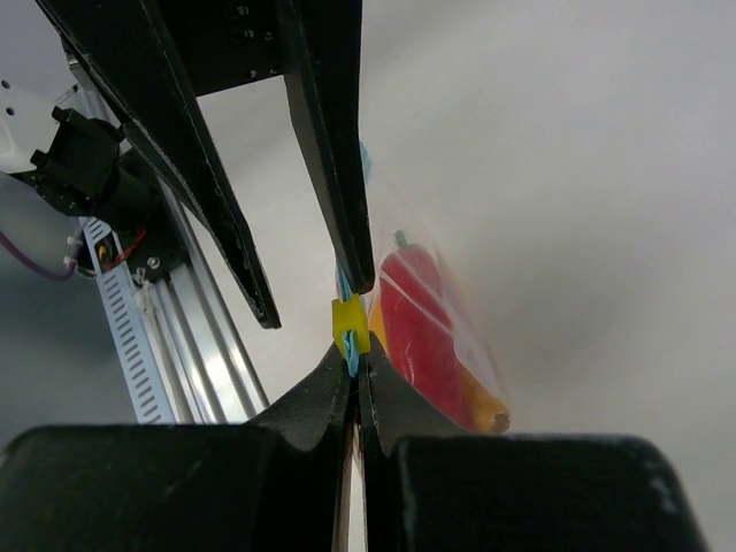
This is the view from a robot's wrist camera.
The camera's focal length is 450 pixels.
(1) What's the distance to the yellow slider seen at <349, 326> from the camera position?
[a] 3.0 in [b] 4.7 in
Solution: b
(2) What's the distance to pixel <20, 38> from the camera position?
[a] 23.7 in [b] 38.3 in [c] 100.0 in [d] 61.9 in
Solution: a
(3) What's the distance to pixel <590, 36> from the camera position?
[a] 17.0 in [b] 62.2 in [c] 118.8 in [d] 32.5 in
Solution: a
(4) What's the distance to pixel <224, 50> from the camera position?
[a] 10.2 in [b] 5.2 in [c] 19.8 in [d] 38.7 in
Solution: b
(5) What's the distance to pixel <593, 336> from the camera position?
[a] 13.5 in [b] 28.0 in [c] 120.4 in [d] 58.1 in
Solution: a
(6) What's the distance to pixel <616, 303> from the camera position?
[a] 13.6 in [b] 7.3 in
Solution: a
